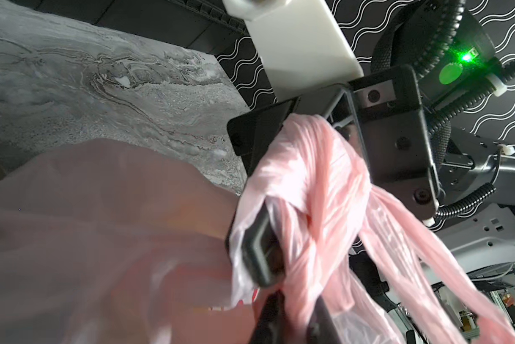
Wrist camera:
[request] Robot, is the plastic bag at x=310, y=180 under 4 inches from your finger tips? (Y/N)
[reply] Y
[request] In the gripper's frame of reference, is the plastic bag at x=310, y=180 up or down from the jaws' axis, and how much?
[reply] up by 1.5 inches
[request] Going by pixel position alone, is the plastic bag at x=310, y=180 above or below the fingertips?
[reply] above
